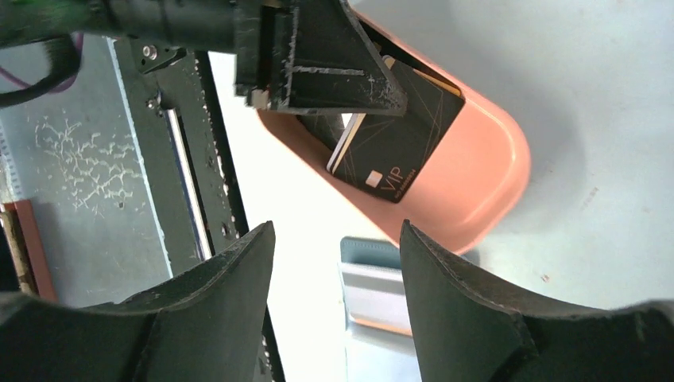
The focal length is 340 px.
The pink tray near column 469, row 186 lies roughly 0.119 metres from the fingertips.
Along where the gripper points, the separation between its tips and the black VIP card near column 387, row 145 is 0.088 metres.
Measured left/right from the fingertips, the black VIP card near column 387, row 145 sits 0.034 metres to the right.
